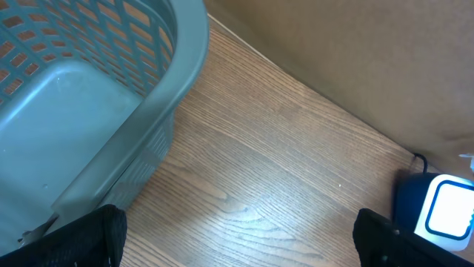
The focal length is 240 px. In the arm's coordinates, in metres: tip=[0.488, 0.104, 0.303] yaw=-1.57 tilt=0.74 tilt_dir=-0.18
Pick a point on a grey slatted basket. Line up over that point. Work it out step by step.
Grey slatted basket: pixel (109, 23)
Spot straight below the gripper: (205, 205)
Offset right in the picture ≈ -0.116 m
Offset up in the picture ≈ 0.183 m
Picture right, in the arm's axes = (cos(yaw), sin(yaw)) = (cos(-1.57), sin(-1.57)) = (0.001, -1.000)
Picture up, in the arm's axes = (-sin(yaw), cos(yaw)) = (1.000, 0.001)
Move = offset right × picture right + offset up × picture up = -0.116 × (0.001, -1.000) + 0.183 × (1.000, 0.001) = (0.183, 0.116) m
Goal = tip + move = (0.488, 0.104) + (0.183, 0.116) = (0.671, 0.220) m
Length of the move = √(0.183² + 0.116²) = 0.217 m
Already lined up (within 0.02 m)? 0.217 ≥ 0.02, so no
